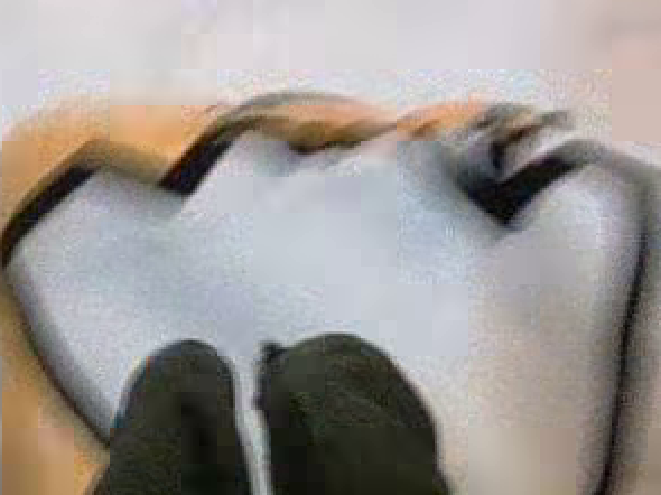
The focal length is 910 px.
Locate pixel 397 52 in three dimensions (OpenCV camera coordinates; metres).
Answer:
(0.015, -0.044, 0.215)

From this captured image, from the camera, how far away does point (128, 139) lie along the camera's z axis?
0.158 m

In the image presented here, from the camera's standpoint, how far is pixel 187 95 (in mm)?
203

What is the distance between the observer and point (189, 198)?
0.154 meters

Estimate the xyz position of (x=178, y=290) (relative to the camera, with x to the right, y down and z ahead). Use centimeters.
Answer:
(-2.6, 0.7, 14.9)

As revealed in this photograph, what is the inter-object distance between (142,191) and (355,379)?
0.258 ft

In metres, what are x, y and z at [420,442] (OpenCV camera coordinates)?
(0.008, 0.017, 0.080)

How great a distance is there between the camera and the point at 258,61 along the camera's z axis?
21.0 centimetres

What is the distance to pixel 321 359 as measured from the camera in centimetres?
9.4

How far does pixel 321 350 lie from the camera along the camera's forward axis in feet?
0.321

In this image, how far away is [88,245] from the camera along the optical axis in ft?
0.505

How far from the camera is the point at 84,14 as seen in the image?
21.4 centimetres

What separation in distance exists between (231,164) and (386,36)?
77mm

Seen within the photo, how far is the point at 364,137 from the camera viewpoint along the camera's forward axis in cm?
15.4

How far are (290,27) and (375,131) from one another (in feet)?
0.238
